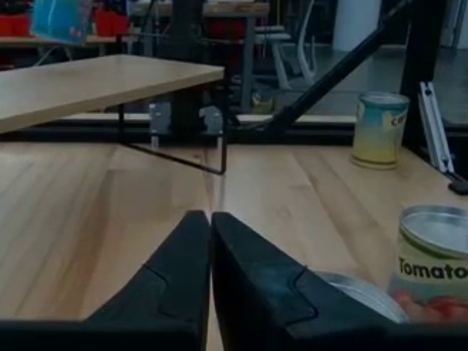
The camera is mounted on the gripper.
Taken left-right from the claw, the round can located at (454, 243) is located 17.0cm right.
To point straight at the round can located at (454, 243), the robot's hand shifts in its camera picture down.
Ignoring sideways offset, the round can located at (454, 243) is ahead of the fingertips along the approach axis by 16.4cm.
